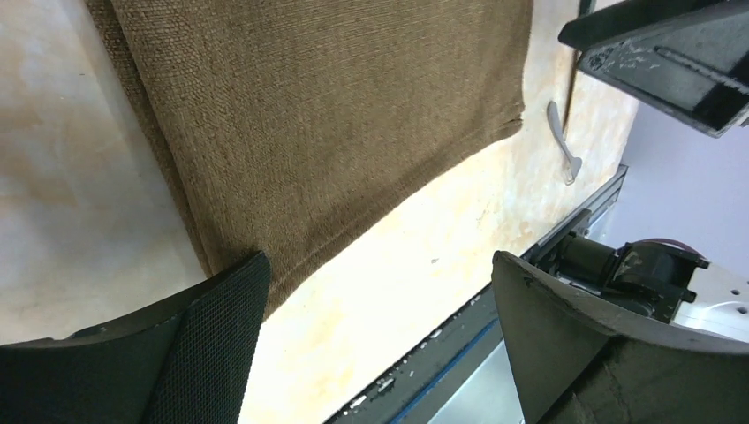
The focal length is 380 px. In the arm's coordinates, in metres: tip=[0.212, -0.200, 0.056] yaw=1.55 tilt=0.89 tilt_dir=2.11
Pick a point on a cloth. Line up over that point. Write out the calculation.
Cloth: at (313, 102)
Going straight down, the gripper lands at: (316, 227)
Offset right in the picture ≈ 0.003 m
Offset up in the picture ≈ 0.055 m
Picture right, in the arm's axes = (cos(yaw), sin(yaw)) = (cos(1.55), sin(1.55)) = (0.021, 1.000)
Picture up, in the arm's axes = (-sin(yaw), cos(yaw)) = (-1.000, 0.021)
Move = offset right * picture right + offset up * picture up = 0.003 * (0.021, 1.000) + 0.055 * (-1.000, 0.021) = (-0.055, 0.004) m
Target = tip + move = (0.212, -0.200) + (-0.055, 0.004) = (0.157, -0.196) m
Length of the move = sqrt((-0.055)^2 + 0.004^2) = 0.055 m
Already lined up (within 0.02 m)? 0.055 >= 0.02, so no
